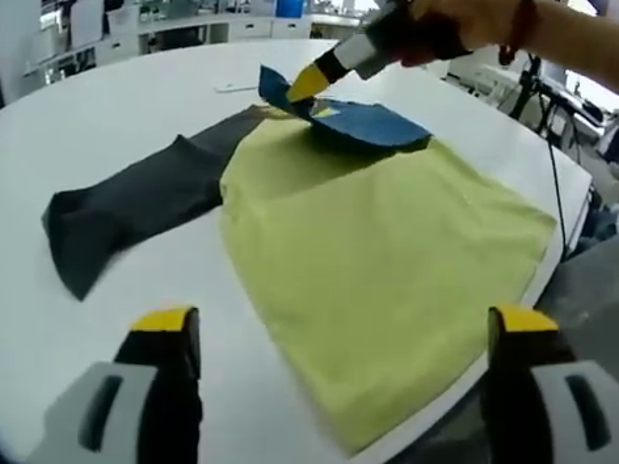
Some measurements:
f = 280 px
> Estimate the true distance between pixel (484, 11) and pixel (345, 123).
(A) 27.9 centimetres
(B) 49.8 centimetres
A
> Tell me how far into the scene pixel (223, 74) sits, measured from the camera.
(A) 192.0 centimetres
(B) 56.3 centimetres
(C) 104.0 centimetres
B
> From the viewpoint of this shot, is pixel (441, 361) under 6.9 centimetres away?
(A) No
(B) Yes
A
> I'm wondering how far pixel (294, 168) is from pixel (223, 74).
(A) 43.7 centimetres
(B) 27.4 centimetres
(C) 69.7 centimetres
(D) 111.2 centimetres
A
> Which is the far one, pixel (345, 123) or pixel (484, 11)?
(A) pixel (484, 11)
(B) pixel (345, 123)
B
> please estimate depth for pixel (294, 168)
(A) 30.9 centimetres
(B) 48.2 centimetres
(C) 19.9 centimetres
A
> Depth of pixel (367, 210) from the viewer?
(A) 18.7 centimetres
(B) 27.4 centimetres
B
